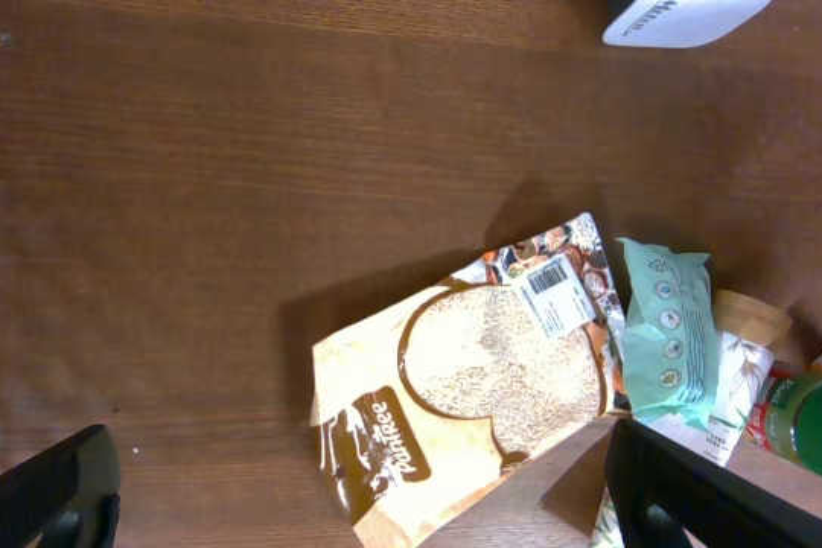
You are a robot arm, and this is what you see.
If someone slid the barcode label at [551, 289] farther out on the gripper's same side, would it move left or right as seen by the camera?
right
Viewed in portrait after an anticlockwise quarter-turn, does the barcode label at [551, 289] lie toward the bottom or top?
top
